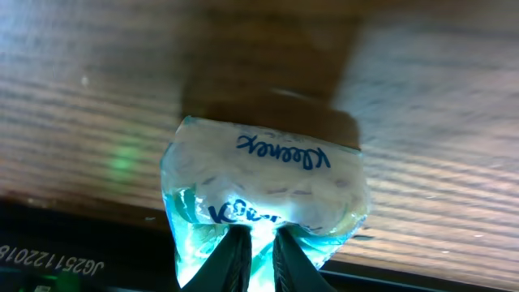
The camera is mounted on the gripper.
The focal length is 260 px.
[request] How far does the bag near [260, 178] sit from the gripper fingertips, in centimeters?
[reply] 3.5 centimeters.
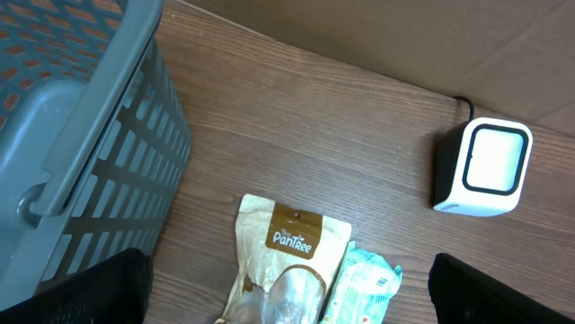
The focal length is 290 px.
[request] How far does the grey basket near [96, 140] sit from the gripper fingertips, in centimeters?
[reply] 12.2 centimeters.
